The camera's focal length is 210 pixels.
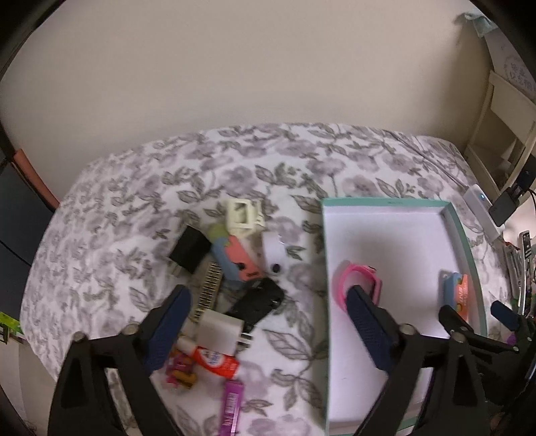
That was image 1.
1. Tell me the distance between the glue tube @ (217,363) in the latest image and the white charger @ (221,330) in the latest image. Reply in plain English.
The distance of the glue tube @ (217,363) in the latest image from the white charger @ (221,330) in the latest image is about 4.0 centimeters.
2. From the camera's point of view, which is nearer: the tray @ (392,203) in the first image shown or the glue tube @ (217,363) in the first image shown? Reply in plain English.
Comparing the tray @ (392,203) in the first image shown and the glue tube @ (217,363) in the first image shown, the smaller distance from the camera belongs to the glue tube.
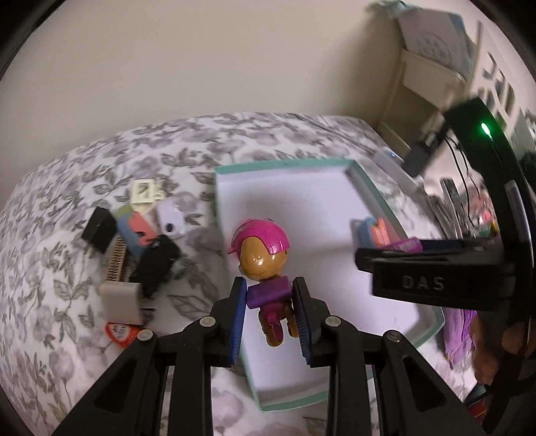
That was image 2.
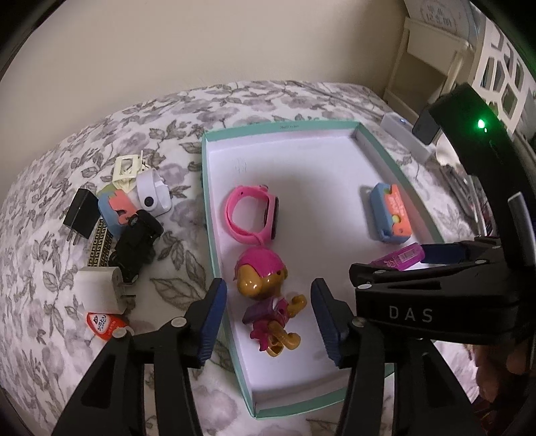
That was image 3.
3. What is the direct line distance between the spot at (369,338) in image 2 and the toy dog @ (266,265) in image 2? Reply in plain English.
The straight-line distance between the spot at (369,338) in image 2 and the toy dog @ (266,265) in image 2 is 6.8 centimeters.
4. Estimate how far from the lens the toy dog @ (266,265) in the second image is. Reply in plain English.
The camera is separated from the toy dog @ (266,265) in the second image by 11.5 centimeters.
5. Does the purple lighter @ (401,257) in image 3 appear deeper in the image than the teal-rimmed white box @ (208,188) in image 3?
no
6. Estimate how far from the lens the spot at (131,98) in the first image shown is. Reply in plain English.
Measured from the camera, the spot at (131,98) in the first image shown is 39.5 centimeters away.
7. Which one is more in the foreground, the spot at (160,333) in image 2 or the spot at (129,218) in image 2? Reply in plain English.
Of the spot at (160,333) in image 2 and the spot at (129,218) in image 2, the one in front from the camera's view is the spot at (160,333) in image 2.
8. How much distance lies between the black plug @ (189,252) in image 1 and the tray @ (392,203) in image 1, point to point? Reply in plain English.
From the black plug @ (189,252) in image 1 to the tray @ (392,203) in image 1 it is 28.2 centimeters.
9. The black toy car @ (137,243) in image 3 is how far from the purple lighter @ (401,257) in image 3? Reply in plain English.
The straight-line distance between the purple lighter @ (401,257) in image 3 and the black toy car @ (137,243) in image 3 is 23.0 centimeters.
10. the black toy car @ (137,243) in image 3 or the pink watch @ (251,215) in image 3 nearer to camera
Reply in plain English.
Of the black toy car @ (137,243) in image 3 and the pink watch @ (251,215) in image 3, the shallower in depth is the black toy car.
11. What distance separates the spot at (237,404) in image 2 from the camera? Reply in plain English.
The spot at (237,404) in image 2 has a depth from the camera of 13.9 centimeters.
